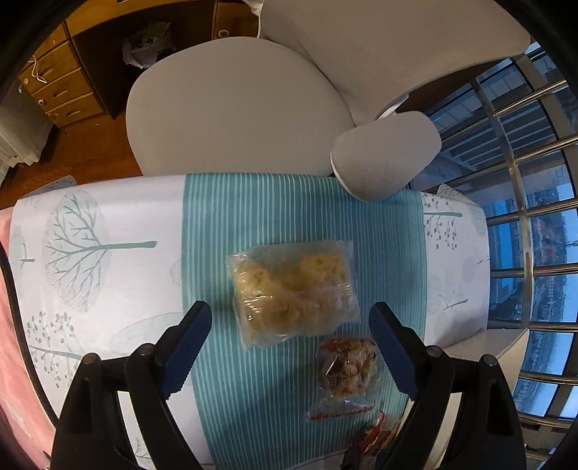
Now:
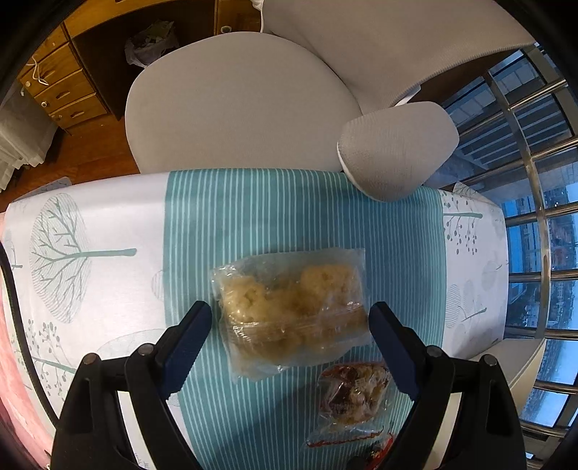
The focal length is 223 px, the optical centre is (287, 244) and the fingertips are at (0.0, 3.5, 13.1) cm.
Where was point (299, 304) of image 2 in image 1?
[297, 282]
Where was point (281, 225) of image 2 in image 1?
[283, 221]
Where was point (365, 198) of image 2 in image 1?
[353, 199]
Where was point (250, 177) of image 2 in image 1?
[256, 180]
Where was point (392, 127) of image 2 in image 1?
[380, 137]
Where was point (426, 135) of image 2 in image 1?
[409, 144]
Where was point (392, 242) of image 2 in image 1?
[376, 236]
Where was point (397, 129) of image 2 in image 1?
[382, 140]
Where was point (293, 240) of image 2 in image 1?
[293, 234]
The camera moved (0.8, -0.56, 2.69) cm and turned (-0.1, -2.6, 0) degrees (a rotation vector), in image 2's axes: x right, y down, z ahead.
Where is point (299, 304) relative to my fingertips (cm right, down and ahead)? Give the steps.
Same point in image 1: (297, 282)
Lens distortion: too large to triangulate
Estimated depth ≈ 10.5 cm
Right of the camera = (x − centre x) × depth ÷ focal length = (299 − 287) × 10.5 ÷ 223 = 0.6 cm
Down from the camera = (y − centre y) × depth ÷ focal length = (304 − 244) × 10.5 ÷ 223 = 2.8 cm
Offset = (right, down, depth) − fingertips = (0.6, 2.8, 10.5) − (0.0, 3.5, 13.1) = (0.6, -0.7, -2.6) cm
Between the fingers? maybe
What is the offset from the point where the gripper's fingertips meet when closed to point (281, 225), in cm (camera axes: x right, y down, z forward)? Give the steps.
Same point in image 1: (283, 221)
Lens distortion: small
Without the rotation = (283, 221) rotated by (0.1, 2.6, 0) degrees = (293, 221)
Parallax in x = 293 − 281 = 12 px
Pixels from centre = 293 − 287 = 6 px
Depth = (focal length × move right − pixels from centre × move ahead) ÷ parallax = (223 × 0.8 − 6 × 2.69) ÷ 12 = (178.4 − 16.14) ÷ 12 = 162.26 ÷ 12 = 13.5 cm
Right of the camera = (x − centre x) × depth ÷ focal length = (281 − 287) × 13.5 ÷ 223 = -0.4 cm
Down from the camera = (y − centre y) × depth ÷ focal length = (225 − 244) × 13.5 ÷ 223 = -1.2 cm
Offset = (right, down, depth) − fingertips = (-0.4, -1.2, 13.5) − (0.0, 3.5, 13.1) = (-0.4, -4.7, 0.4) cm
Between the fingers? no
